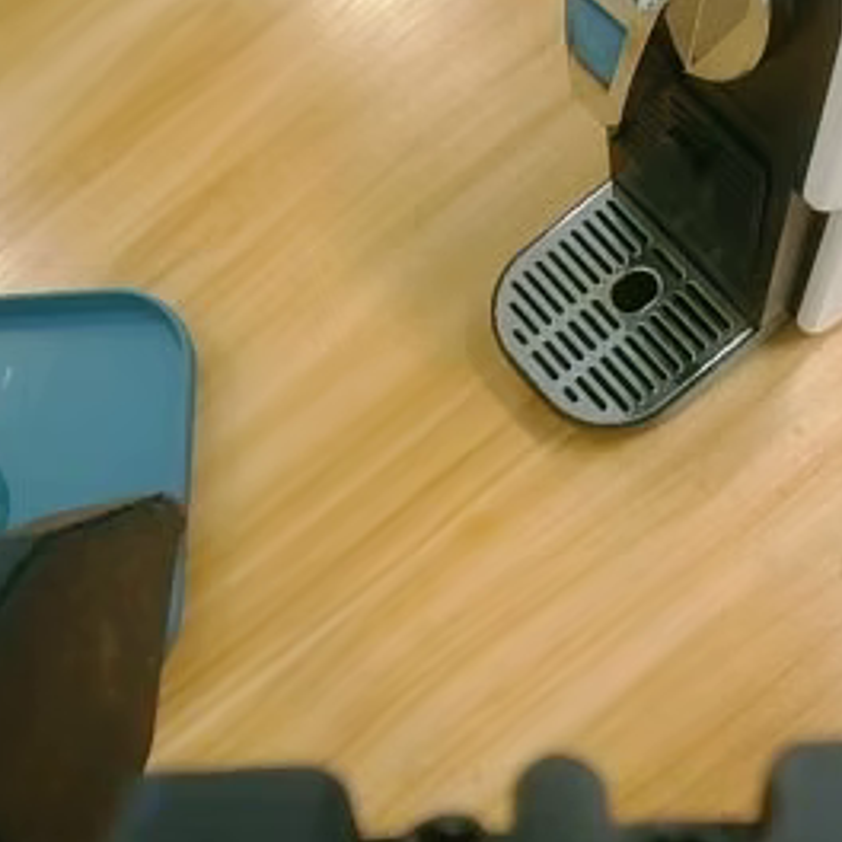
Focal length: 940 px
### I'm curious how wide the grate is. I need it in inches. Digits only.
3.2

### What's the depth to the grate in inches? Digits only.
13.9

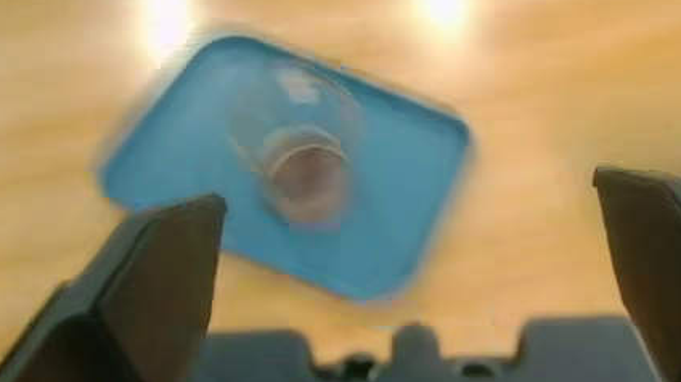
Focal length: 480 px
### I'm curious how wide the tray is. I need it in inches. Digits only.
9.1

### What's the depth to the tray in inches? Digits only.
13.7

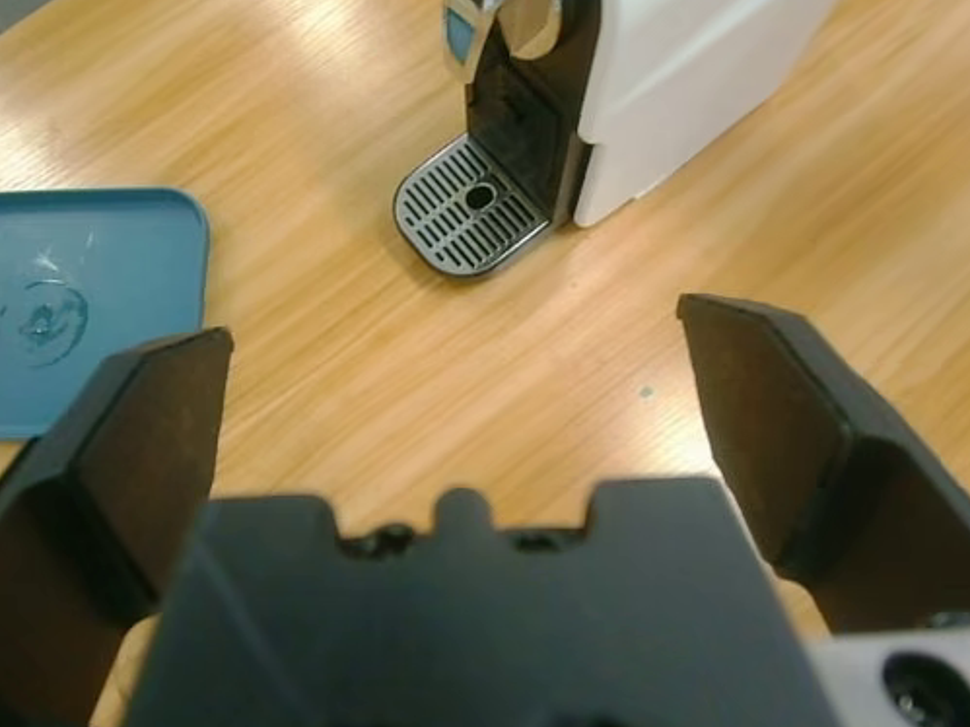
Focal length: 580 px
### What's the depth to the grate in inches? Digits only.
14.1

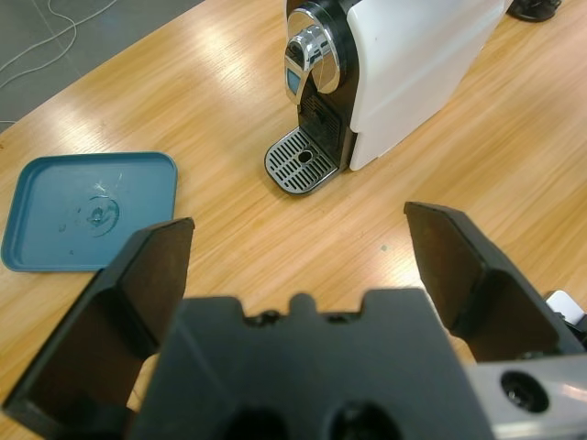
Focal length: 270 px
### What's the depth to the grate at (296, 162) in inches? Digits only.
14.2

